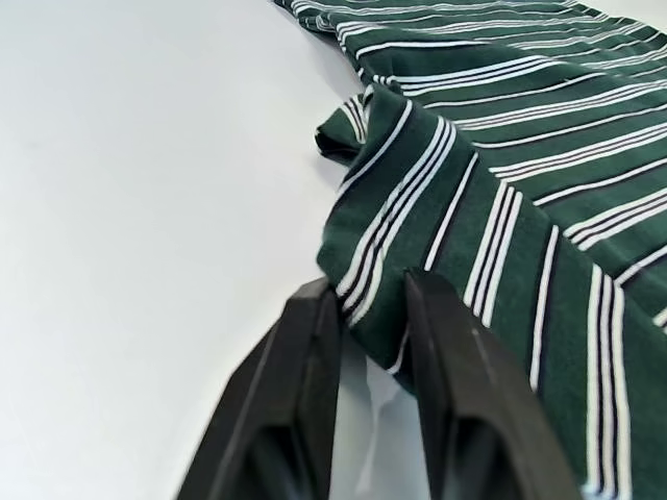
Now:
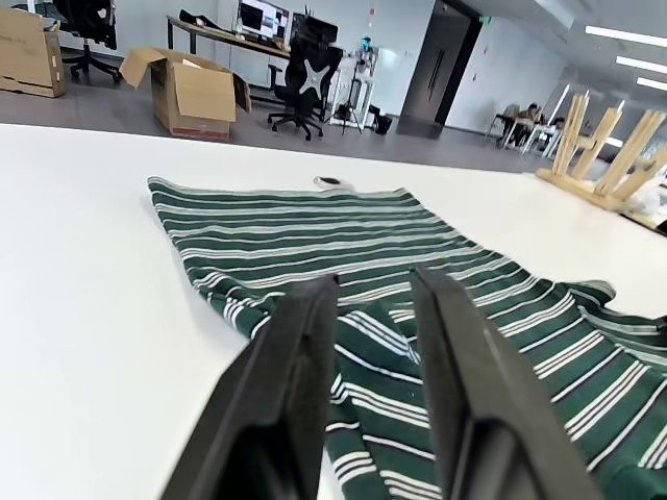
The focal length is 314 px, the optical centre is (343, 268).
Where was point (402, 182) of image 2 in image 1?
out of view
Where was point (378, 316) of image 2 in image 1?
moved
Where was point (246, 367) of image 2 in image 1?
on the gripper
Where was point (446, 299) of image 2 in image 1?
on the gripper
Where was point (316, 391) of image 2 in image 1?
on the gripper
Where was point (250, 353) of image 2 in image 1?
on the gripper
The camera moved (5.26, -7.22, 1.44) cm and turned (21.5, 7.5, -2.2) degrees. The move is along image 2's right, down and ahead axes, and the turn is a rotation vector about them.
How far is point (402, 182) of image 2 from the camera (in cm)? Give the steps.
Same point in image 1: out of view, so can't triangulate
Depth by eye ≈ 58.3 cm
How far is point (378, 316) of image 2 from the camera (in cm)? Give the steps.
Same point in image 1: it moved, so can't triangulate
Depth by eye ≈ 22.4 cm
